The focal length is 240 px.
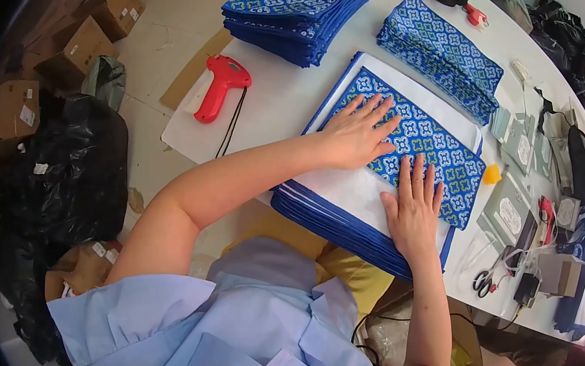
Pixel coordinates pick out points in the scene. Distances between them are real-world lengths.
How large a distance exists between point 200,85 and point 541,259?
0.93 meters

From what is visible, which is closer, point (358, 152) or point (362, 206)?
point (358, 152)

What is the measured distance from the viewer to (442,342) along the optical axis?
0.23 meters

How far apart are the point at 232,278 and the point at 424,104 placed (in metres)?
0.47

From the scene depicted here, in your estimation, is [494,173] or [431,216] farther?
[494,173]

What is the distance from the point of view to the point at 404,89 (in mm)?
363

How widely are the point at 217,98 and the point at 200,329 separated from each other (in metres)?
0.34

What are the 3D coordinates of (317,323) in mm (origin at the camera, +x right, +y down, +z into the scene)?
(26, 170, 249)

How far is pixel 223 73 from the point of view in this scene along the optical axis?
36.3cm

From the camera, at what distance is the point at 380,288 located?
1.648 feet

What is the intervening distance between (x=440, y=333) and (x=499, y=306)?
0.30m

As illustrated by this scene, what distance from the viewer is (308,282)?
40.7cm

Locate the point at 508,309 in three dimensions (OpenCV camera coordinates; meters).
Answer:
(0.517, 0.309, 0.324)

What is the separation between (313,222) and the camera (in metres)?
0.33

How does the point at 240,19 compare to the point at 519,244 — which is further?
the point at 519,244

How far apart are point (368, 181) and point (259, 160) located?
0.16 m

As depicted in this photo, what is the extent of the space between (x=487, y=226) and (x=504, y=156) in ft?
0.59

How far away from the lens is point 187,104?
1.202 feet

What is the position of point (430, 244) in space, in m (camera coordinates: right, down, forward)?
(0.188, 0.084, 0.276)

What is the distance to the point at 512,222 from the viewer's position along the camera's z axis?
0.35 m

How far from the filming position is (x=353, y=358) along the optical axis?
0.21m
